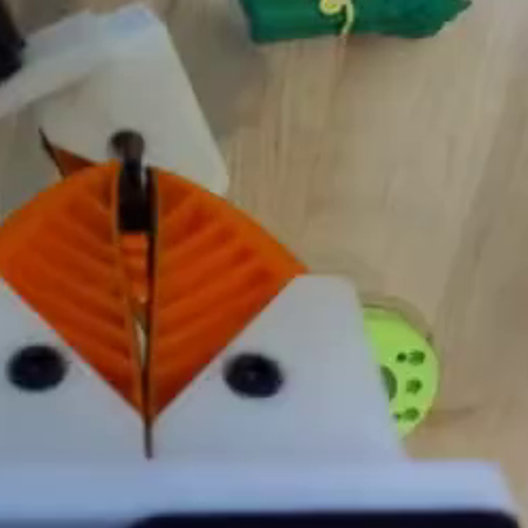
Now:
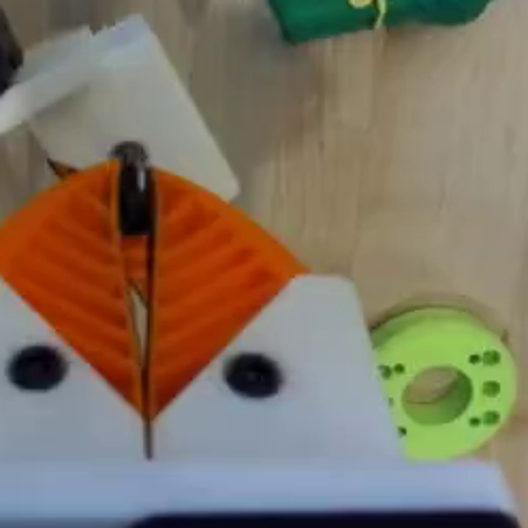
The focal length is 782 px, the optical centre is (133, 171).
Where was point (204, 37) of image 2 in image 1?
[173, 28]
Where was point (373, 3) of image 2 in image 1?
[341, 11]
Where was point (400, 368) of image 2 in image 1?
hidden
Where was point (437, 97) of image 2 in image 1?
[389, 106]
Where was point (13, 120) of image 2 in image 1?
[19, 101]
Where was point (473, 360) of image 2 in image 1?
[400, 358]
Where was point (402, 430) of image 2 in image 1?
hidden
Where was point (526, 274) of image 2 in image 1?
[454, 280]
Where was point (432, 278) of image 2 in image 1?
[368, 279]
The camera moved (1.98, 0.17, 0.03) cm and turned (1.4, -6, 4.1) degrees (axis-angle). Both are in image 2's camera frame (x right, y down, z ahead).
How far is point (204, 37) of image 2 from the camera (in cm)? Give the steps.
In image 1: (173, 28)
Lens distortion: small
Corrected for the turn = (173, 28) rotated by (-1.4, 6, -4.1) degrees = (246, 41)
Parallax in x = 246 - 204 = 42 px
Pixels from centre = 246 - 133 = 113 px
Depth = (focal length · move right - pixels from centre · move ahead) / parallax = (782 · 1.98 - 113 · 0.03) / 42 = (1548.36 - 3.39) / 42 = 1544.97 / 42 = 36.8 cm
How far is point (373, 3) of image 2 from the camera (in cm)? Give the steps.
In image 1: (341, 11)
Lens distortion: small
Corrected for the turn = (341, 11) rotated by (-1.4, 6, -4.1) degrees = (418, 8)
Parallax in x = 418 - 373 = 45 px
Pixels from centre = 418 - 133 = 285 px
Depth = (focal length · move right - pixels from centre · move ahead) / parallax = (782 · 1.98 - 285 · 0.03) / 45 = (1548.36 - 8.55) / 45 = 1539.81 / 45 = 34.2 cm
